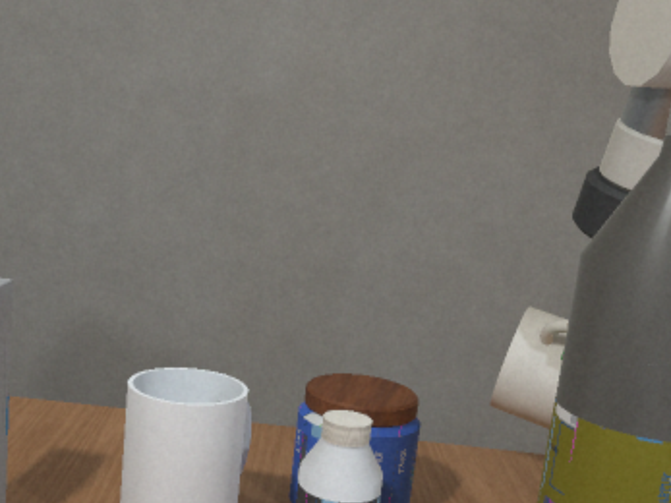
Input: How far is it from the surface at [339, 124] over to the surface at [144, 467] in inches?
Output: The distance from the surface at [339, 124] to the surface at [144, 467] is 90.7 in.
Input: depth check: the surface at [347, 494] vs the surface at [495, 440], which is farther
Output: Of the surface at [347, 494] and the surface at [495, 440], the more remote from the camera is the surface at [495, 440].
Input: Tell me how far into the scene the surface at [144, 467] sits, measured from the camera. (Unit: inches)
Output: The z-distance from the camera to the surface at [144, 467] is 22.1 in.
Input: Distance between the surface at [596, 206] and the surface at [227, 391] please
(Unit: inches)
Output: The estimated distance from the surface at [227, 391] to the surface at [596, 206] is 11.9 in.
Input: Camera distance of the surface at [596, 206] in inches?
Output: By my estimate, the surface at [596, 206] is 27.8 in from the camera.
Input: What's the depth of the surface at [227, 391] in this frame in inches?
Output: From where the picture was taken, the surface at [227, 391] is about 24.3 in away.
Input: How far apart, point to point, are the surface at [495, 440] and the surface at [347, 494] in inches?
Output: Between the surface at [495, 440] and the surface at [347, 494], the distance is 96.1 in.
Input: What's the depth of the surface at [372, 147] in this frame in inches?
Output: The scene depth at the surface at [372, 147] is 110.5 in.
